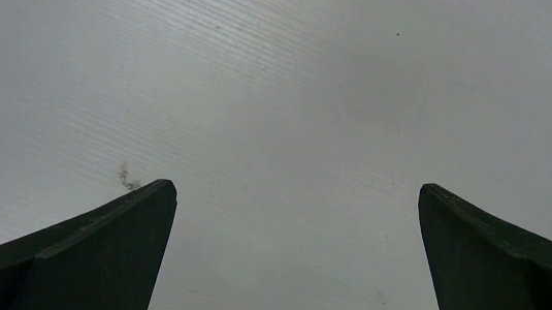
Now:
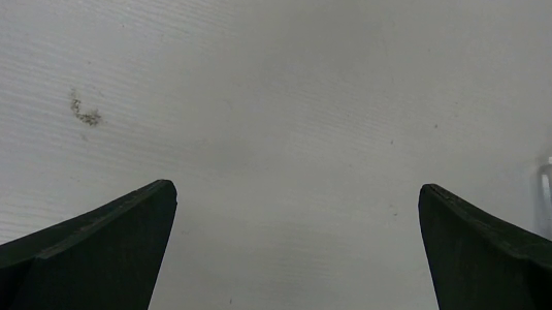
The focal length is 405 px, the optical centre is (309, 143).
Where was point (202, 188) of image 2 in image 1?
[213, 255]
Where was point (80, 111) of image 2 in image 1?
[127, 180]
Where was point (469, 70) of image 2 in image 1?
[470, 177]
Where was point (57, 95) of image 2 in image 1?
[111, 166]
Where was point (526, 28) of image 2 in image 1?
[530, 143]
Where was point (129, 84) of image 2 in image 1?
[167, 162]
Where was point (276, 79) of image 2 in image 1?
[288, 169]
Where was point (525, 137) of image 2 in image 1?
hidden
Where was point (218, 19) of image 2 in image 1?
[246, 116]
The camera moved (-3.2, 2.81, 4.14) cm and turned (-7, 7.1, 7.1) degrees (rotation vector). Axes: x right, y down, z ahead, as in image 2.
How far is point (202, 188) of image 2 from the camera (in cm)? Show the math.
Same point in image 1: (213, 255)
Lens distortion: small
With the camera's turn undone = (213, 255) rotated by (7, -7.1, -7.1) degrees = (174, 220)
Disparity in y = 220 - 188 = 32 px
Pixels from centre = 220 - 143 = 77 px
Depth = (focal length * move down - pixels from centre * move ahead) / disparity = (405 * 2.81 - 77 * 4.14) / 32 = (1138.05 - 318.78) / 32 = 819.27 / 32 = 25.6 cm
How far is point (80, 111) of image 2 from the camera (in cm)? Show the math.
Same point in image 1: (127, 180)
Lens distortion: small
With the camera's turn undone = (127, 180) rotated by (7, -7.1, -7.1) degrees = (68, 158)
Disparity in y = 158 - 111 = 47 px
Pixels from centre = 158 - 143 = 15 px
Depth = (focal length * move down - pixels from centre * move ahead) / disparity = (405 * 2.81 - 15 * 4.14) / 47 = (1138.05 - 62.1) / 47 = 1075.95 / 47 = 22.9 cm
